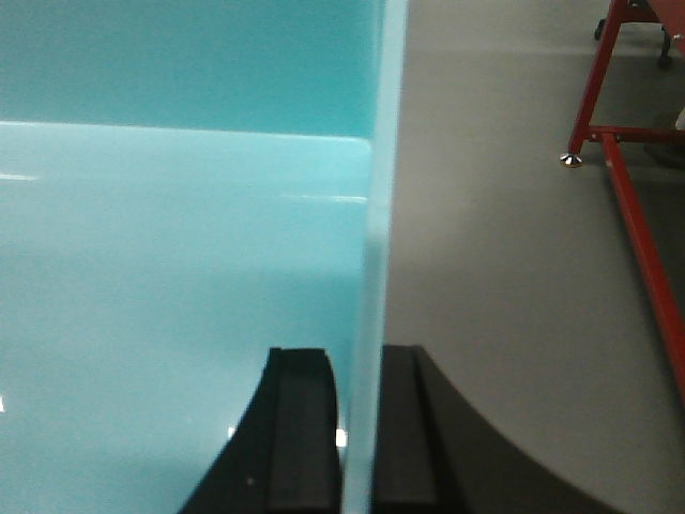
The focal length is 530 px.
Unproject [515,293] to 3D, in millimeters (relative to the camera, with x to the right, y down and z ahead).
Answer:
(487, 153, 1491)

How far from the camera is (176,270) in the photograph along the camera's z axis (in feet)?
0.699

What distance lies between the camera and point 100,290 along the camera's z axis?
0.700ft

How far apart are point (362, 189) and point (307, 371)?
13.4cm

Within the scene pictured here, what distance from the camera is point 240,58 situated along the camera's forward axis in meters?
0.213

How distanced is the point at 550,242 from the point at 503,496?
65.74 inches

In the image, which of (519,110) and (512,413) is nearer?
(512,413)

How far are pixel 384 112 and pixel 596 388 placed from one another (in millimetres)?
1378

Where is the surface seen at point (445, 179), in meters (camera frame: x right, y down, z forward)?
(0.364, -0.211, 1.858)

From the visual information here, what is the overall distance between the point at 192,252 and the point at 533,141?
1975 mm

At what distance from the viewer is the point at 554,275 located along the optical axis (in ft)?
5.004

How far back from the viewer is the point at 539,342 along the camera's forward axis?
1387 millimetres

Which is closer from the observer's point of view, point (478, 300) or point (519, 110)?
point (478, 300)

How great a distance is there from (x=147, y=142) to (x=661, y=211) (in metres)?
1.826

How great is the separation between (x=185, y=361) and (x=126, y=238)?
0.179 feet

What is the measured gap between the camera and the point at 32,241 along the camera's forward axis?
0.701 feet

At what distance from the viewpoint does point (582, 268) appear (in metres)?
1.538

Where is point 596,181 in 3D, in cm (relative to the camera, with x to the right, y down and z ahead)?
(86.0, -19.6, 180.1)

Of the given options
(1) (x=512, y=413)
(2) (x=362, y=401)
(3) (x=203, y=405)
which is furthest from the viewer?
(1) (x=512, y=413)

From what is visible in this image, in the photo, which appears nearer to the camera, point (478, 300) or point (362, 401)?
point (362, 401)

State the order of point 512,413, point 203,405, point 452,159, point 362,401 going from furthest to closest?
point 452,159, point 512,413, point 203,405, point 362,401

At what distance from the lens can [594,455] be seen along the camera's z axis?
3.907 ft

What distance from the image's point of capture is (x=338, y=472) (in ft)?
0.273
